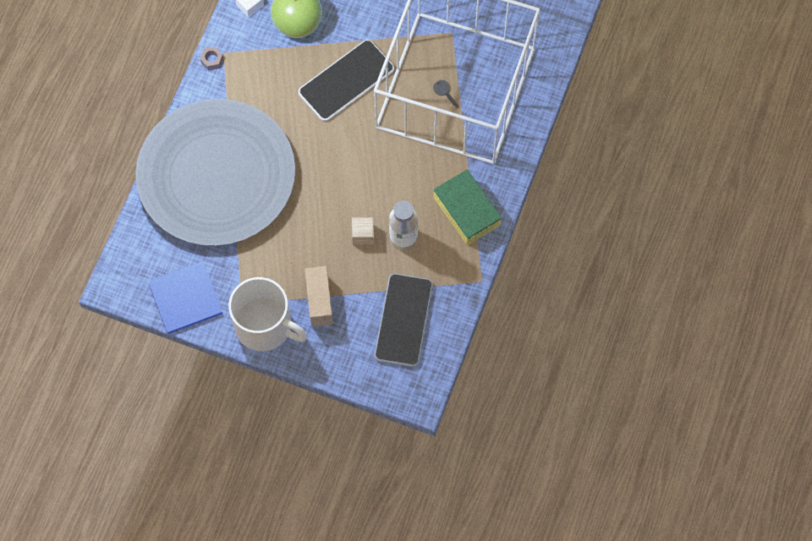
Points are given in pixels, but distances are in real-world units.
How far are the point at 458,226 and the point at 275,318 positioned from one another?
0.315 metres

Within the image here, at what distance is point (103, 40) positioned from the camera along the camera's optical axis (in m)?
3.671

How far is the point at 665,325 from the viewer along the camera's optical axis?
11.357ft

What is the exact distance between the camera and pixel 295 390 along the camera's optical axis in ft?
11.214

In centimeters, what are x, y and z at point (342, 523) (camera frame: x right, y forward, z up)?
(-11.7, 333.1, -46.3)

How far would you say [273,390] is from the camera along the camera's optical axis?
3.419 meters

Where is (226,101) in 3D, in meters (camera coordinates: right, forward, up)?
(-0.285, 2.887, 0.269)

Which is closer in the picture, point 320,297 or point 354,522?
point 320,297

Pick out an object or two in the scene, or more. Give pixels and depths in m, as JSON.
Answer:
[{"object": "bottle", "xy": [403, 226], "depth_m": 2.739}, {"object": "key", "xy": [444, 90], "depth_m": 2.915}]

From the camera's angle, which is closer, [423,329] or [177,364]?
[423,329]

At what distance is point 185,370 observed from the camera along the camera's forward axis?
3.432m

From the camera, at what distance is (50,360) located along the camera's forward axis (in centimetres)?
343.9

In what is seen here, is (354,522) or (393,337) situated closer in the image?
(393,337)

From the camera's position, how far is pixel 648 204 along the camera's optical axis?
354.7 cm

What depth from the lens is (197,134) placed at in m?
2.886

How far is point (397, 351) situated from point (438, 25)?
561 millimetres

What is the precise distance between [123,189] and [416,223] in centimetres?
99.0

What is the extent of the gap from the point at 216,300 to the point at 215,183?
7.77 inches
